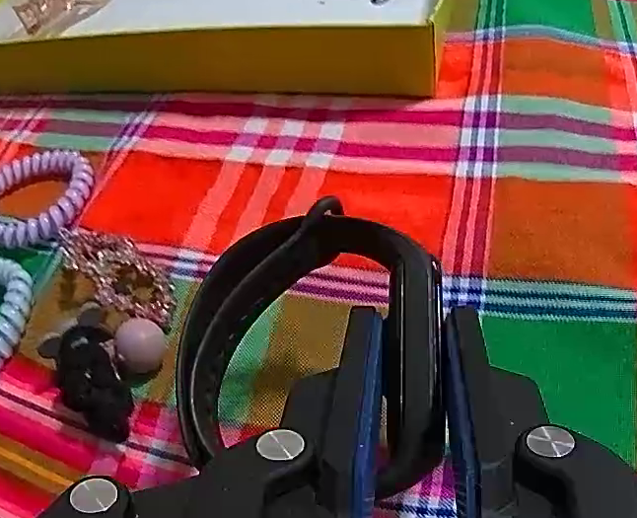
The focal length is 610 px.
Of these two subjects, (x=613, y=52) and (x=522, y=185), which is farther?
(x=613, y=52)

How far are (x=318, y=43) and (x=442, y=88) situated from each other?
52mm

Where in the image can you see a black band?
[304,245]

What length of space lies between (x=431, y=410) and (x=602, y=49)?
0.643 ft

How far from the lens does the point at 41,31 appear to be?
1.001 ft

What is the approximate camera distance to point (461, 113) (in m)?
0.215

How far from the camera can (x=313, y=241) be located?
0.437 ft

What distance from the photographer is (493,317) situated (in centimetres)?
16.3

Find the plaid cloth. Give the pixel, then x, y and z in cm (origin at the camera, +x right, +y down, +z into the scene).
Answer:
[608,154], at (10.0, -3.4, 19.0)

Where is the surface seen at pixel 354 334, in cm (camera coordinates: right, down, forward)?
(0.6, 1.4, 11.1)

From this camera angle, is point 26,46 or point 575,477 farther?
point 26,46

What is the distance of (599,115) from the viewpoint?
0.667 feet

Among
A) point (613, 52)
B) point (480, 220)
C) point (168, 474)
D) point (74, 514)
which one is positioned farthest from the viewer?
point (613, 52)

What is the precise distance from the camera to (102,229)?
209 millimetres

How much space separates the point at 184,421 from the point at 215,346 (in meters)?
0.018

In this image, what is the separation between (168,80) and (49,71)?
2.64 inches

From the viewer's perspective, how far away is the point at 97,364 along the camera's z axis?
6.12 inches

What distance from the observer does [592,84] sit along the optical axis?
21.4 centimetres

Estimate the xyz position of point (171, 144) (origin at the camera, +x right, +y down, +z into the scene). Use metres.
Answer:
(-0.059, -0.043, 0.232)
